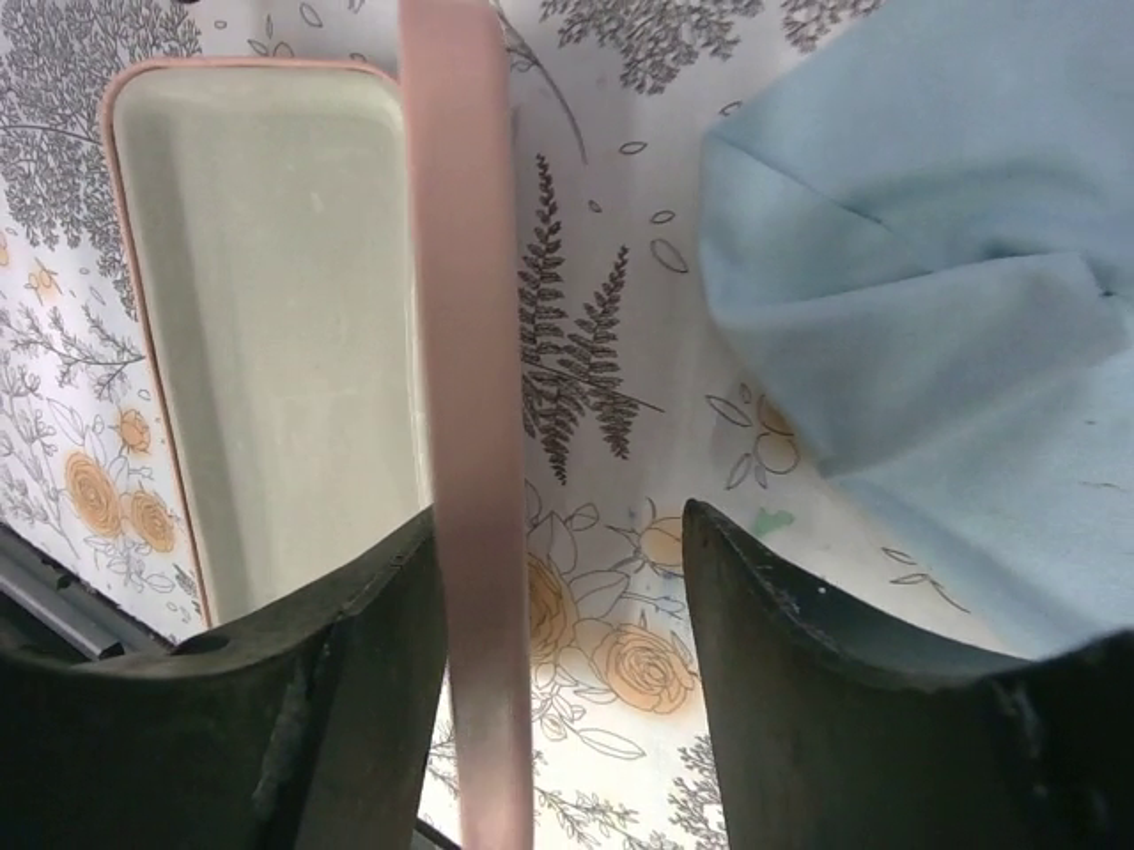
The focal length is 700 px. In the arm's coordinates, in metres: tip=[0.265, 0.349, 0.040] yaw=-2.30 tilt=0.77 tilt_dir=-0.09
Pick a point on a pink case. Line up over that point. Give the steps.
Pink case: pixel (454, 61)
Going straight down, the gripper lands at: (565, 522)
Gap right in the picture ≈ -0.003 m
Gap up in the picture ≈ 0.086 m
Picture right, in the arm's axes = (cos(yaw), sin(yaw)) = (cos(-2.30), sin(-2.30)) = (-0.666, -0.746)
Picture up, in the arm's axes = (-sin(yaw), cos(yaw)) = (0.746, -0.666)
Move = gap right × picture right + gap up × picture up = -0.003 × (-0.666, -0.746) + 0.086 × (0.746, -0.666) = (0.066, -0.055) m
New position = tip + move = (0.265, 0.349) + (0.066, -0.055) = (0.331, 0.294) m
Length of the move = √(0.066² + (-0.055)²) = 0.086 m
Lined up to begin with (within 0.02 m)? 0.086 ≥ 0.02, so no
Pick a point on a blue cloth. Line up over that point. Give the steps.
Blue cloth: pixel (918, 202)
Going straight down, the gripper lands at: (565, 522)
Gap right in the picture ≈ 0.060 m
Gap up in the picture ≈ 0.065 m
Picture right, in the arm's axes = (cos(yaw), sin(yaw)) = (cos(-2.30), sin(-2.30)) = (-0.666, -0.746)
Picture up, in the arm's axes = (-sin(yaw), cos(yaw)) = (0.746, -0.666)
Move = gap right × picture right + gap up × picture up = 0.060 × (-0.666, -0.746) + 0.065 × (0.746, -0.666) = (0.009, -0.088) m
New position = tip + move = (0.265, 0.349) + (0.009, -0.088) = (0.274, 0.261) m
Length of the move = √(0.009² + (-0.088)²) = 0.088 m
Lined up to begin with (within 0.02 m)? 0.088 ≥ 0.02, so no
